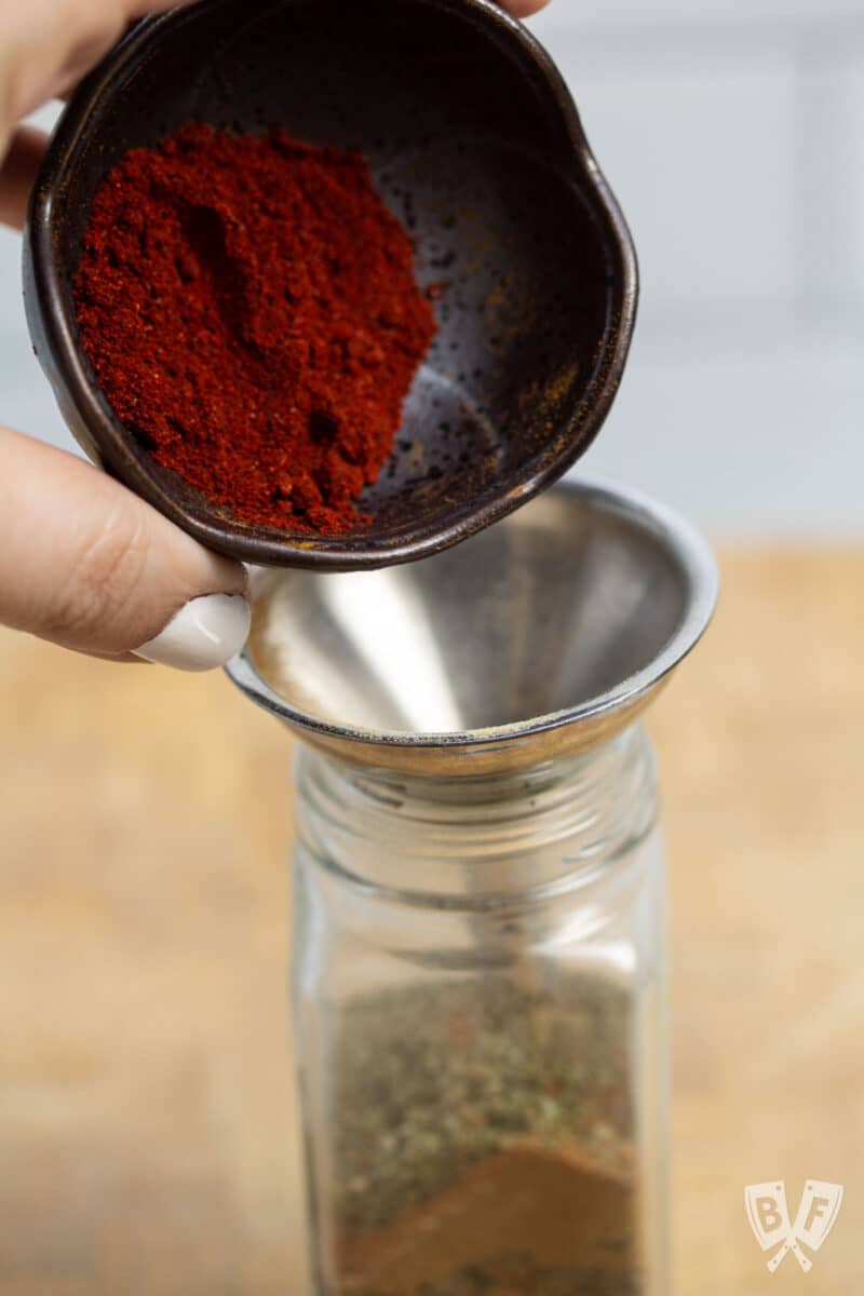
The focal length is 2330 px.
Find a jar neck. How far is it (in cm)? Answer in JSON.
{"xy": [478, 822], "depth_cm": 26.1}
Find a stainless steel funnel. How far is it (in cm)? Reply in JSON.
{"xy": [488, 637], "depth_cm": 28.6}
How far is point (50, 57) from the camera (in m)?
0.232
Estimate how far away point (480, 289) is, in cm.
26.3
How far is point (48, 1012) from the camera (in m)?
0.353
